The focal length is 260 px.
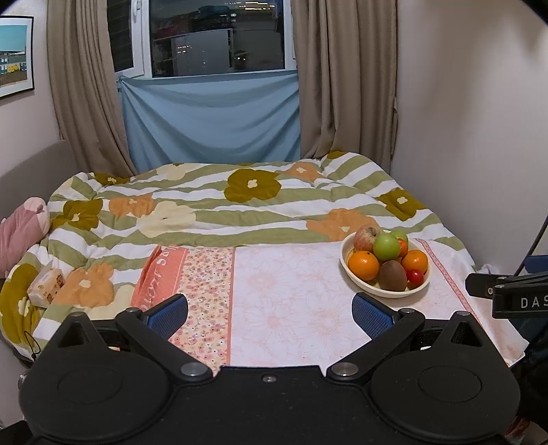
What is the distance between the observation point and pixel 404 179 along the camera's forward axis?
56.63 inches

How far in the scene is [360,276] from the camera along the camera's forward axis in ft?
1.44

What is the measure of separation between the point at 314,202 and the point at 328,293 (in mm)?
634

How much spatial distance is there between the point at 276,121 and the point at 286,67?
1.219ft

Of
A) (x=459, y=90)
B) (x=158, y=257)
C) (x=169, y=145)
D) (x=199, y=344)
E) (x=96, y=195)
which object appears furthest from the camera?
(x=169, y=145)

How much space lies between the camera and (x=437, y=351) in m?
0.06

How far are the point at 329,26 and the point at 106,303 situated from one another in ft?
5.22

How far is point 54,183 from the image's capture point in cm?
101.8

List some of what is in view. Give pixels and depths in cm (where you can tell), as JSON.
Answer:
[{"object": "striped flowered quilt", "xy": [223, 205], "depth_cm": 105.7}, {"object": "cloth-covered table", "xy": [291, 298], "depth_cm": 44.3}, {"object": "tissue pack", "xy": [46, 282]}]

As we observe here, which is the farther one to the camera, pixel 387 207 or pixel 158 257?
pixel 387 207

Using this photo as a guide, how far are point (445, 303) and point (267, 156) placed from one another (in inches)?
58.11

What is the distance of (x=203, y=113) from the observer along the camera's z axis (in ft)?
4.75

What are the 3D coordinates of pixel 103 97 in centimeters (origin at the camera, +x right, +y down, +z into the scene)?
(-98.6, -83.7, 110.4)

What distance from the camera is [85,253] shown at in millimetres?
816

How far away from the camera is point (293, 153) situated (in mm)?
1681

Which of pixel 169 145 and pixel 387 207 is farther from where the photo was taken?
pixel 169 145

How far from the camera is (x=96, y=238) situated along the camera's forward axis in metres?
0.89

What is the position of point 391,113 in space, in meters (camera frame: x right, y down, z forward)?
(0.763, -0.781, 1.333)
